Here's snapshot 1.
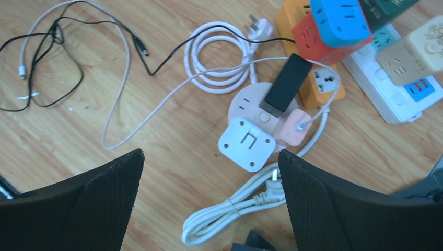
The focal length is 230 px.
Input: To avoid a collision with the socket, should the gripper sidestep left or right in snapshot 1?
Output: Left
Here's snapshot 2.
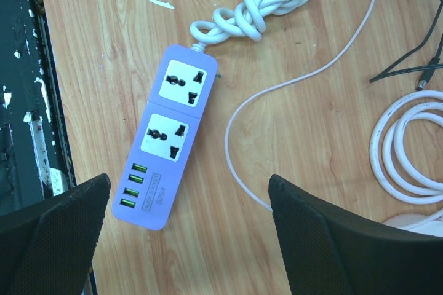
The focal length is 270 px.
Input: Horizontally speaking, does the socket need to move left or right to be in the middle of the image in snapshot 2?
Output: Right
